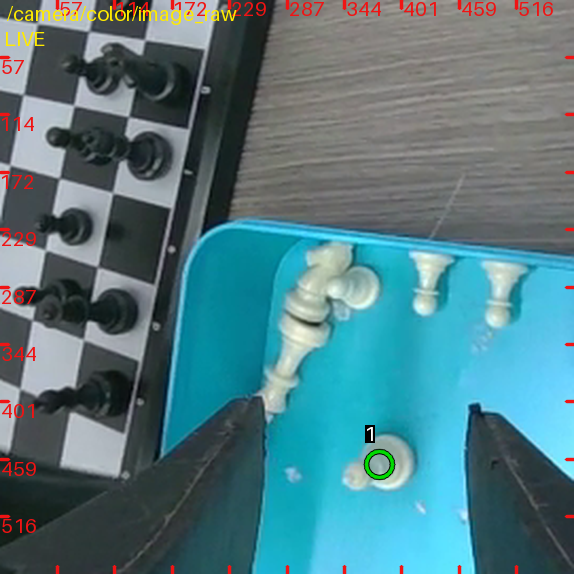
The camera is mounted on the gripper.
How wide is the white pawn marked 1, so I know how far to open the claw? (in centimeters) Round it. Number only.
2
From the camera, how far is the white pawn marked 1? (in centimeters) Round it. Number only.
30
